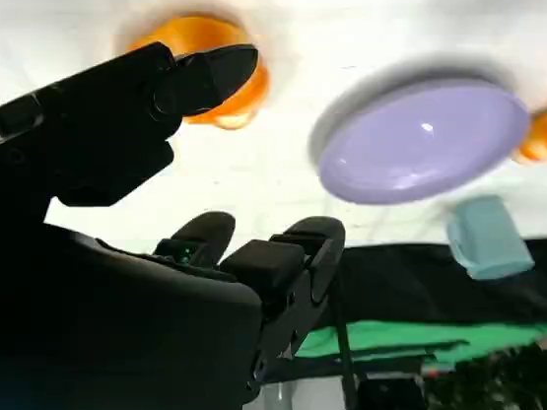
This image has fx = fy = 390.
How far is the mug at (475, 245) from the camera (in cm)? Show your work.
Physical size ≈ 9.1 cm
Edge pixels: (453, 256), (514, 226)
Apparent size = √((514 − 453)² + (256 − 226)²) = 68 px
Depth = focal length × physical size / apparent size = 390 × 9.1 / 68 = 52.2 cm
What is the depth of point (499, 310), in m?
0.937
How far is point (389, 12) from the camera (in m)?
0.270
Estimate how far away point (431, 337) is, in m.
0.937
